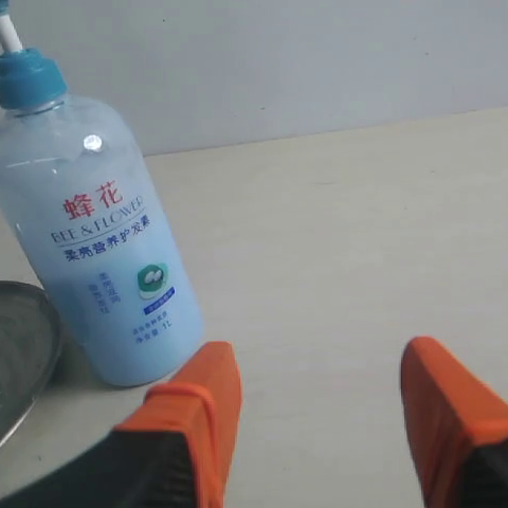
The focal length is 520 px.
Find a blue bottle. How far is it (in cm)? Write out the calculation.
Pixel: (94, 243)
Edge pixels: (6, 222), (140, 151)
Size in pixels = √((140 - 6)² + (222 - 151)²) = 152 px
Physical size ≈ 8.7 cm
Depth = focal length × physical size / size in pixels = 520 × 8.7 / 152 = 29.8 cm
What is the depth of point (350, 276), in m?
0.444
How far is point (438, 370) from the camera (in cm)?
9.9
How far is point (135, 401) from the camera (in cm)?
36.9
